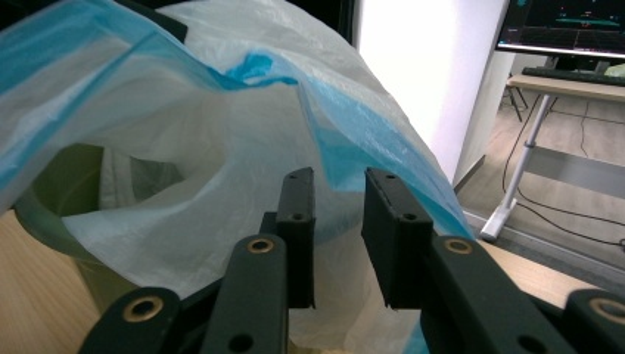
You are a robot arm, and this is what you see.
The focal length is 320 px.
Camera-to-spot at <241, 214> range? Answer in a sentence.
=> Looking through the camera, the spot at <241, 214> is about 13.9 cm away.
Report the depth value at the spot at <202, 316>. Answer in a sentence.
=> Relative to the camera, the spot at <202, 316> sits at a depth of 6.1 cm.
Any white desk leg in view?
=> Yes.
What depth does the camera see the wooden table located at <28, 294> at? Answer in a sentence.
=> The depth at the wooden table located at <28, 294> is 34.0 cm.
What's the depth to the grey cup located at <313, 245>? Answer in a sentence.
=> There isn't a grey cup in this view.
